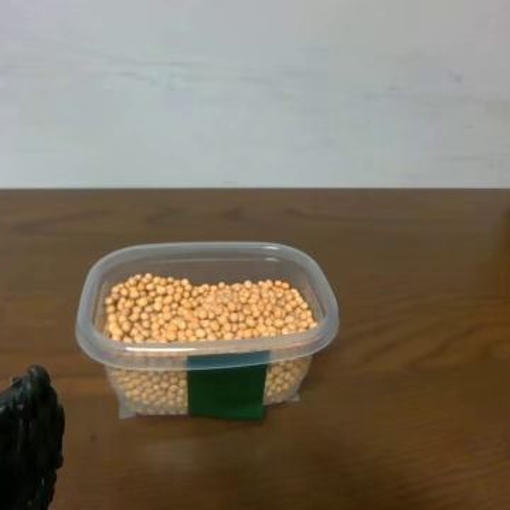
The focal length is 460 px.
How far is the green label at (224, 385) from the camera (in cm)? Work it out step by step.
Real size ≈ 4.5 cm
Opposite edges: (187, 385), (264, 385)
Size in pixels = 264 - 187 = 77 px
Distance from the camera = focal length · real size / size in pixels = 460 · 4.5 / 77 = 26.9 cm
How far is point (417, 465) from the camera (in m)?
0.28
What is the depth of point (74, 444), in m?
0.27
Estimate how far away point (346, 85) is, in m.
0.60
